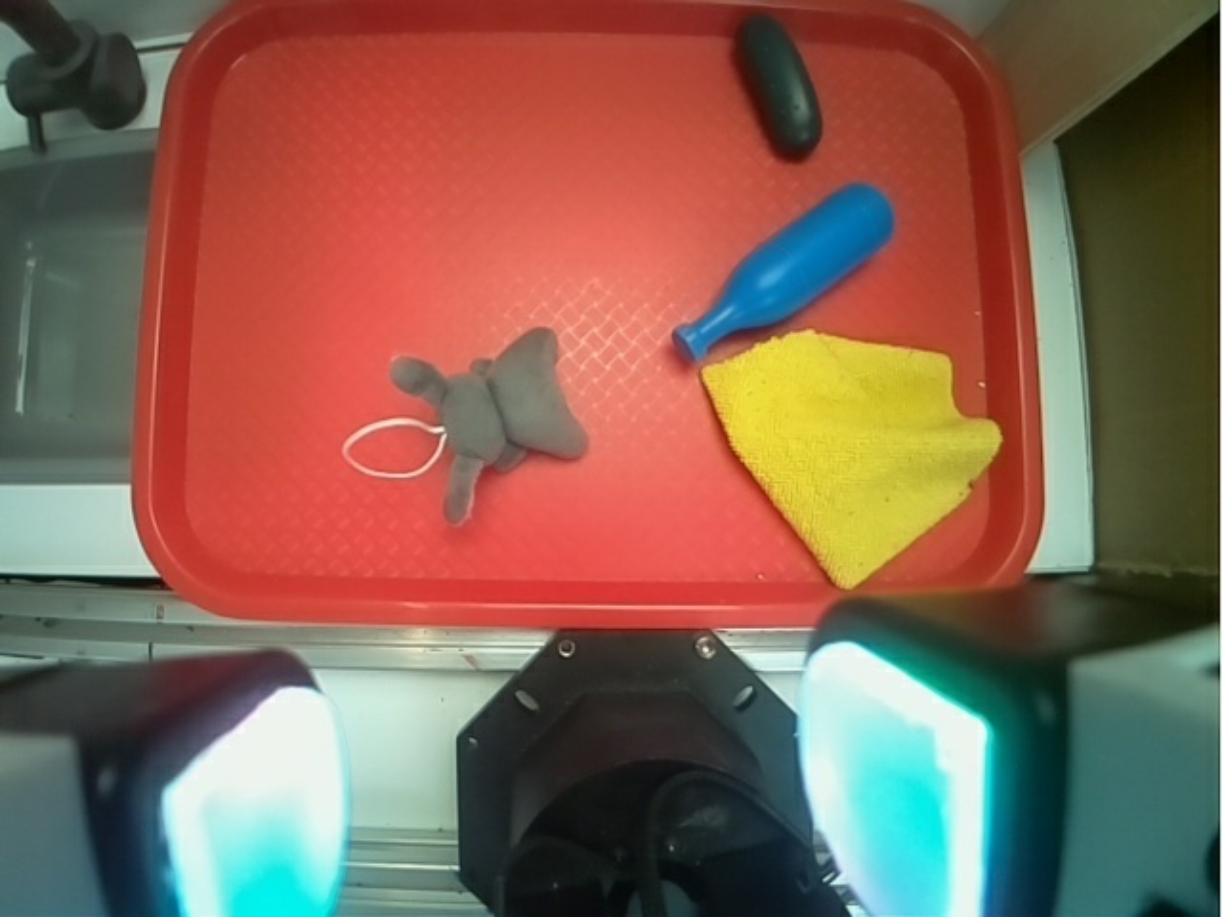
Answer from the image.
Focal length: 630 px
What is the distance between the camera and the yellow cloth at (850, 430)?
26.3 cm
What does the blue bottle at (833, 237) measure across?
3.3 cm
What's the physical length of the blue bottle at (833, 237)?
11.8 cm
